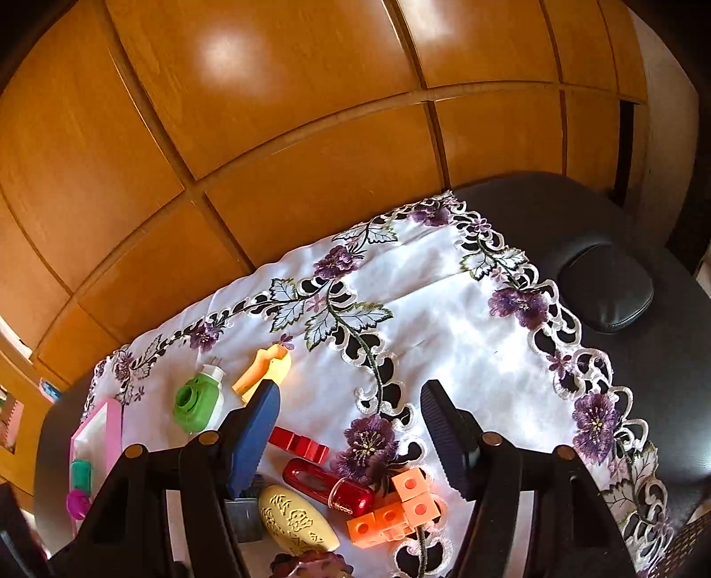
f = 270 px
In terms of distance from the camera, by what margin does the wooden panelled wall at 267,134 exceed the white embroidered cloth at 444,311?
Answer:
2.6 inches
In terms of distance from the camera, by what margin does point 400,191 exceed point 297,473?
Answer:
10.0 inches
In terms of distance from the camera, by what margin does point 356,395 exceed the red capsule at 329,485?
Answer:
2.5 inches
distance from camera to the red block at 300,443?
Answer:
7.1 inches
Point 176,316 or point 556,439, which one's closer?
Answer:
point 556,439
